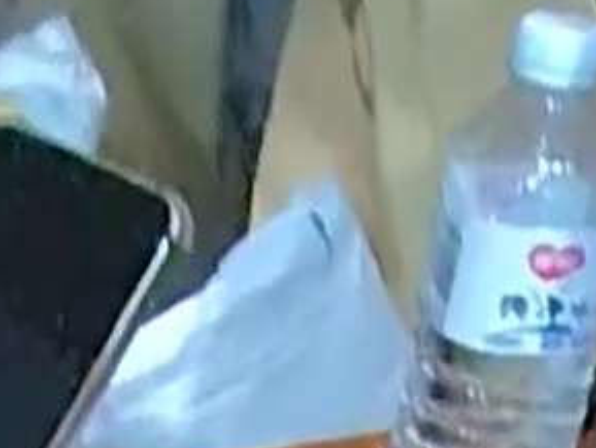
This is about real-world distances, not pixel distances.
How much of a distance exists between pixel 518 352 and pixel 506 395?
0.060 ft

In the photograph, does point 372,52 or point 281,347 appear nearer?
point 281,347

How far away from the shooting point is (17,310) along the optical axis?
0.487 meters

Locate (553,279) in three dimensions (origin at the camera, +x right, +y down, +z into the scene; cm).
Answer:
(8.9, 1.9, 54.1)

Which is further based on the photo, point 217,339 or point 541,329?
point 217,339

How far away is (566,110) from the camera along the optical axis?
548 mm

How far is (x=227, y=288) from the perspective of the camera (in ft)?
2.883

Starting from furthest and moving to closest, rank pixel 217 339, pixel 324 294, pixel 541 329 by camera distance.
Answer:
pixel 324 294 > pixel 217 339 > pixel 541 329

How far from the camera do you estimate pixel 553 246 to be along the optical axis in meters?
0.533

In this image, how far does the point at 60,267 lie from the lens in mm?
472

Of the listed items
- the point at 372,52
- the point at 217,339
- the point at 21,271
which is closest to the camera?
the point at 21,271

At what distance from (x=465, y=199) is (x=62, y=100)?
0.833 m

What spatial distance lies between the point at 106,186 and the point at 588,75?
7.54 inches

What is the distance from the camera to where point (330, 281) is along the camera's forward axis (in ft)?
2.994

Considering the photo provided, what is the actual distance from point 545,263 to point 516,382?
0.049 m

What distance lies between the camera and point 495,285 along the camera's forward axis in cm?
54.1

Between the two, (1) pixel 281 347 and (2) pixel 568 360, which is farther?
(1) pixel 281 347

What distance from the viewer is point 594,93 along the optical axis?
557mm

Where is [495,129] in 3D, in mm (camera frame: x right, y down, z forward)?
(74, -36, 586)

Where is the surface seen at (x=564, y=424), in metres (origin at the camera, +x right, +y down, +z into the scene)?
(0.097, 0.073, 0.569)

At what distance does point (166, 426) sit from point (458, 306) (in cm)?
34.1

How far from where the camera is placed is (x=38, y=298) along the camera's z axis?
1.590ft

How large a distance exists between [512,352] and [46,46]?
74.9 cm
